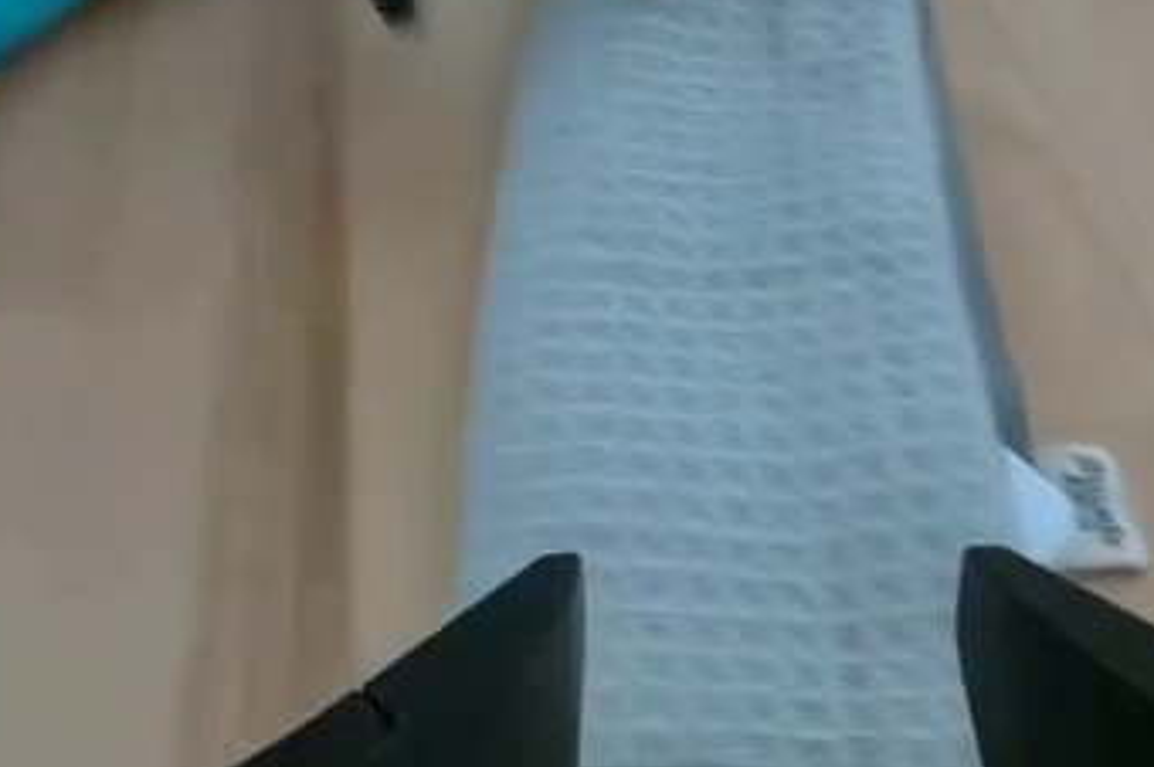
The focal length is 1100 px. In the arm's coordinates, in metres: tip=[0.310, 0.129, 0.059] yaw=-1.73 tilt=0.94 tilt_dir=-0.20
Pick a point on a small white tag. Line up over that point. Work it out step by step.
Small white tag: pixel (1108, 548)
Spot straight below the gripper: (717, 753)
Gap right in the picture ≈ 0.074 m
Gap up in the picture ≈ 0.044 m
Picture right, in the arm's axes = (cos(yaw), sin(yaw)) = (cos(-1.73), sin(-1.73)) = (-0.159, -0.987)
Picture up, in the arm's axes = (-sin(yaw), cos(yaw)) = (0.987, -0.159)
Move = gap right * picture right + gap up * picture up = 0.074 * (-0.159, -0.987) + 0.044 * (0.987, -0.159) = (0.032, -0.080) m
New position = tip + move = (0.310, 0.129) + (0.032, -0.080) = (0.342, 0.049) m
Distance to move = sqrt(0.032^2 + (-0.080)^2) = 0.086 m
Lined up before the move (within 0.02 m)? 0.086 >= 0.02, so no
